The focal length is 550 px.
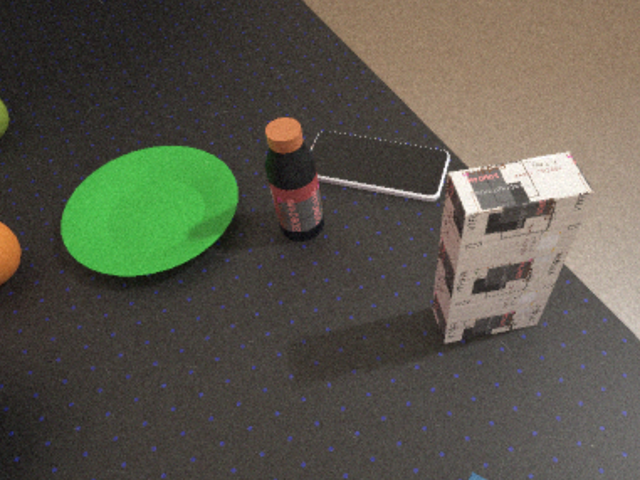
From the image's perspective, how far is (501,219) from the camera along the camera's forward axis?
346 mm

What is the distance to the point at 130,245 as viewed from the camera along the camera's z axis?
1.874ft

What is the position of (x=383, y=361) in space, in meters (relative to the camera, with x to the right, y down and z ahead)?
(0.055, 0.104, 0.465)

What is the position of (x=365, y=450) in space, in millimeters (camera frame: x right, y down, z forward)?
(36, 164, 419)

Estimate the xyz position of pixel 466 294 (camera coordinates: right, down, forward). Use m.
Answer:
(0.112, 0.041, 0.411)

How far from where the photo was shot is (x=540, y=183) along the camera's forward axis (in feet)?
1.140

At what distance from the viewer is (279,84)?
2.368 feet

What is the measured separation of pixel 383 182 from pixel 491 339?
0.680 ft

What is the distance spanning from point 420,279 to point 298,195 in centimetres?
13.8

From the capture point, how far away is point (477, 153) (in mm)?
1804

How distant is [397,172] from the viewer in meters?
0.594

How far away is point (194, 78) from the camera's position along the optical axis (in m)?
0.746

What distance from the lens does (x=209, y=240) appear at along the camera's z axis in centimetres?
54.7

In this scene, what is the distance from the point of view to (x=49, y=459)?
0.445m
